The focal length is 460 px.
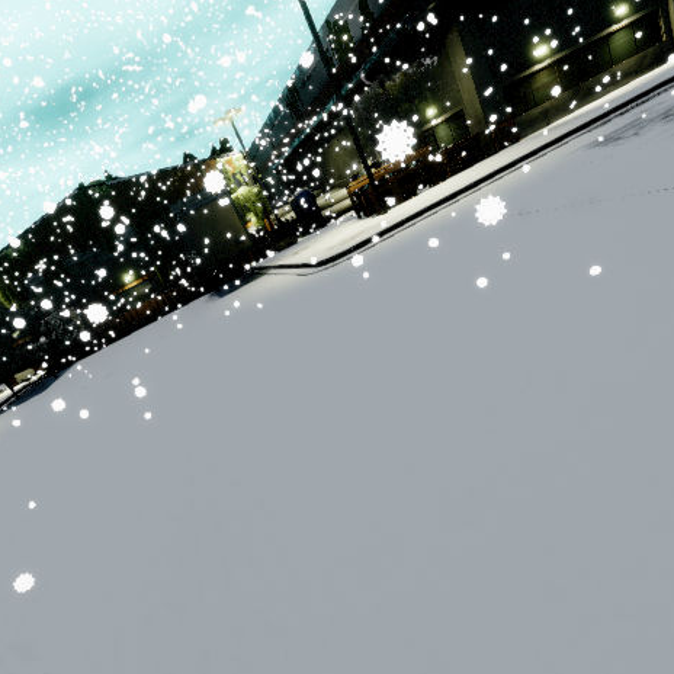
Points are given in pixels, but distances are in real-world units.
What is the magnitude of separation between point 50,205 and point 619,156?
1107cm

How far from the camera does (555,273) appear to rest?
19.6ft

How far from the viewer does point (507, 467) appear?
3066mm

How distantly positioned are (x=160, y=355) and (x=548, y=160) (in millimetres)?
13133

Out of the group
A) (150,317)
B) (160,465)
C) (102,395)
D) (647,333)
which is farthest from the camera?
(150,317)

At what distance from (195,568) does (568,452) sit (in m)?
2.74

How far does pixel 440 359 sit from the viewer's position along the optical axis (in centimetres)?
505

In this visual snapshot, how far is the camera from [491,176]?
54.4ft

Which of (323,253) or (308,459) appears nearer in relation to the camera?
(308,459)

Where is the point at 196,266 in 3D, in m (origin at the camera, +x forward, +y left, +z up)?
(28.68, 8.83, 4.28)

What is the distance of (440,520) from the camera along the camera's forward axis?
2828mm

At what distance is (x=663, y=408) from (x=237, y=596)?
115 inches

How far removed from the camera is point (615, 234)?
640 cm

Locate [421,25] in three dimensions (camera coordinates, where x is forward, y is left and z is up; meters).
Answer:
(13.58, -2.14, 8.19)

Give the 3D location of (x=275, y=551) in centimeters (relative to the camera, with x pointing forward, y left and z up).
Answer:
(316, 45, -154)

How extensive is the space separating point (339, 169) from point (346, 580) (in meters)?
40.3

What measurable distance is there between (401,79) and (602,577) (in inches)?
1157

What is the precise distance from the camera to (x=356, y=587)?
2577 mm

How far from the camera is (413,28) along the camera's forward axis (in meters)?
22.4

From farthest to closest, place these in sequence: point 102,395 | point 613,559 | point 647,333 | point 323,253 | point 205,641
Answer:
point 323,253 → point 102,395 → point 647,333 → point 205,641 → point 613,559

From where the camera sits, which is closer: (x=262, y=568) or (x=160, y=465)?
(x=262, y=568)

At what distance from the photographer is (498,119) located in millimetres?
23380
